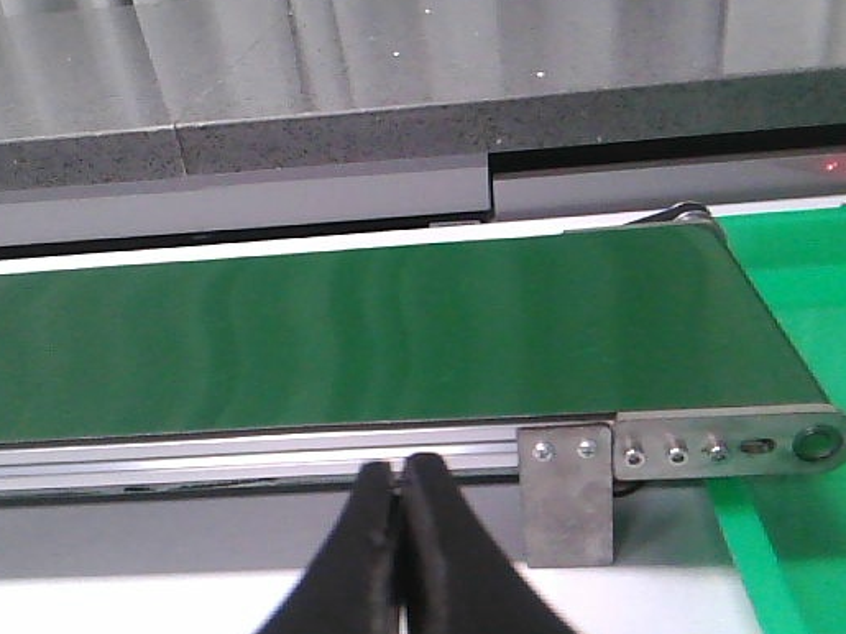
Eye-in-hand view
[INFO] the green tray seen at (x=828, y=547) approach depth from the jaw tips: 6 inches
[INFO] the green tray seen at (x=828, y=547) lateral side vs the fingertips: Right
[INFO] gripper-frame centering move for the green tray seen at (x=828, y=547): 6 inches to the right, then 5 inches down
